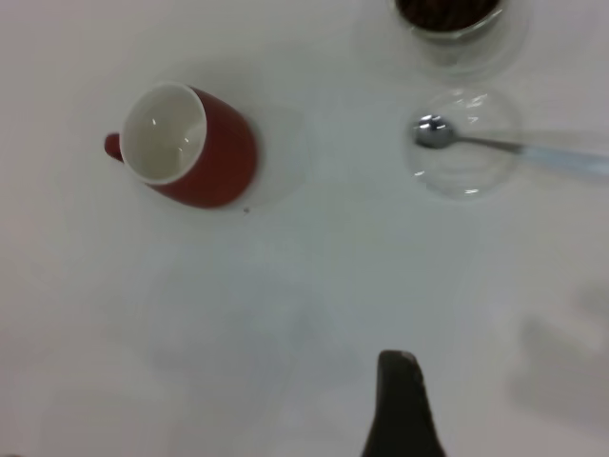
Find which of the spot at pixel (48, 143) and the lid at (466, 148) lies farther from the camera. -> the spot at pixel (48, 143)
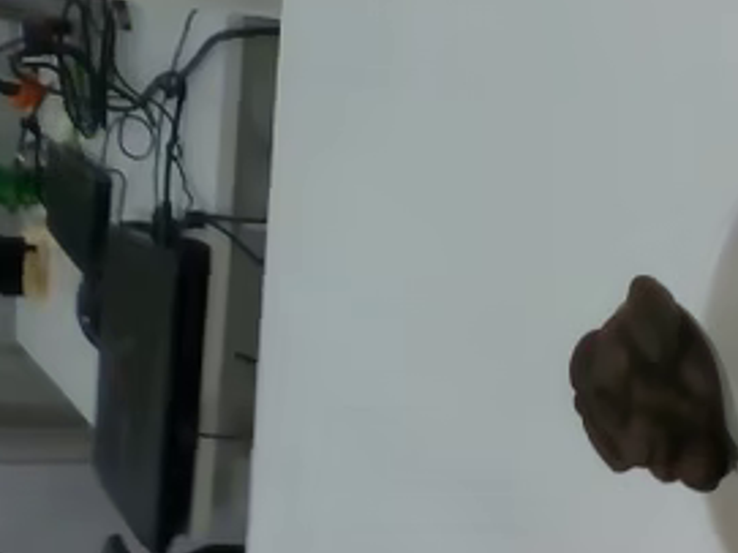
Find which of the spot at pixel (660, 510) and the spot at pixel (554, 189) lies farther from the camera. -> the spot at pixel (554, 189)
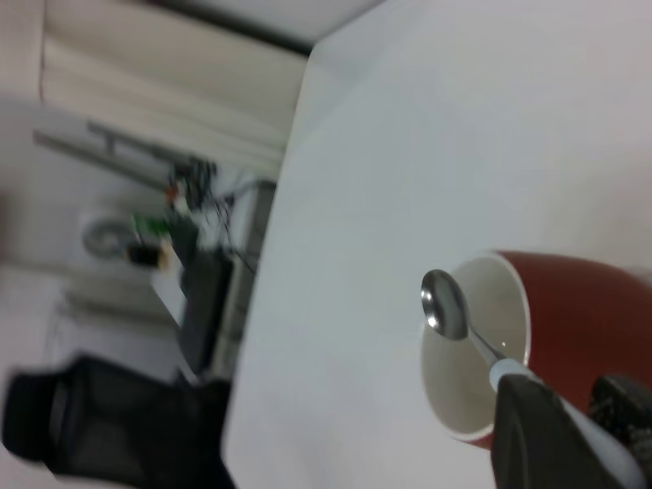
Find which of the red cup at (580, 306) and the spot at pixel (331, 310) lies farther from the camera. -> the spot at pixel (331, 310)
